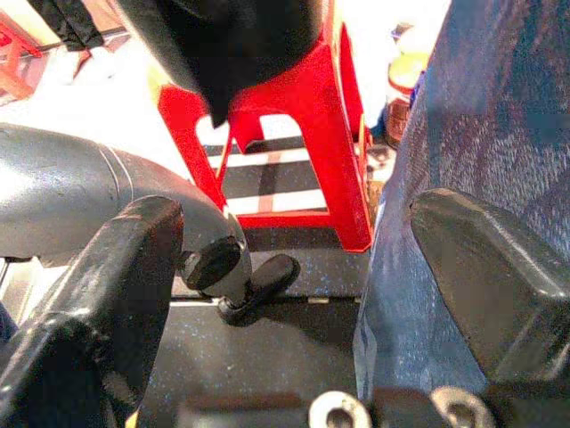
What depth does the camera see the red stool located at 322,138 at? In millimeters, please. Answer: 490 mm
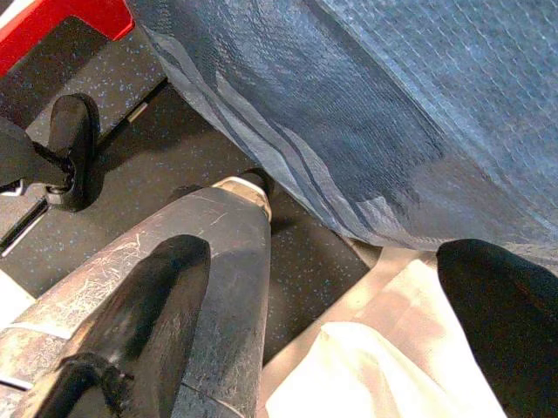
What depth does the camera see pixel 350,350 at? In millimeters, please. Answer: 277 mm
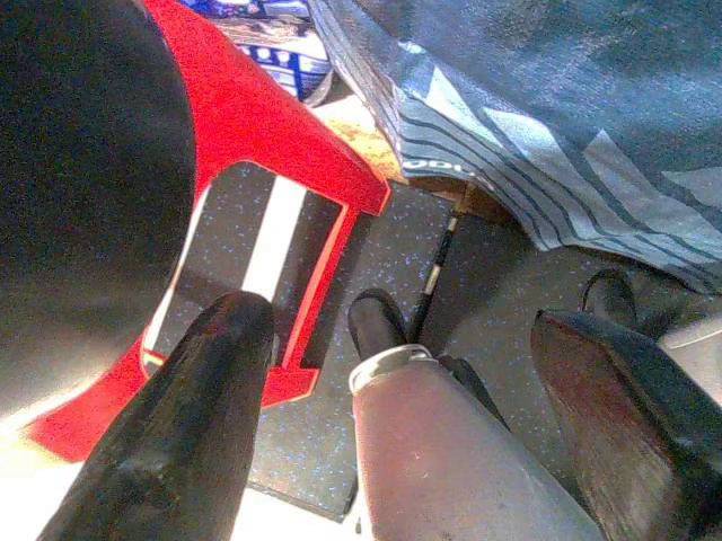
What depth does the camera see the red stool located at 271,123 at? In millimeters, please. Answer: 275 mm
